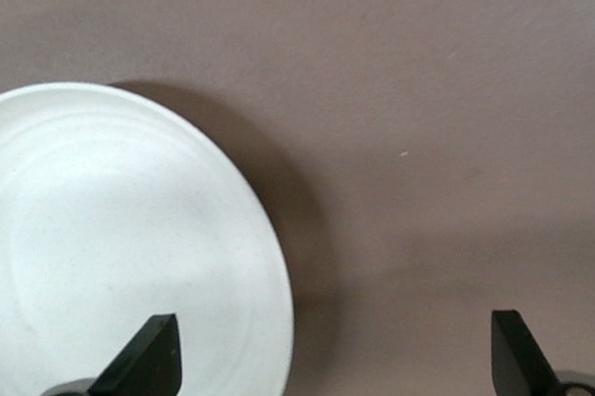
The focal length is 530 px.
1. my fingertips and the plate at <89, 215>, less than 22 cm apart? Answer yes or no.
yes
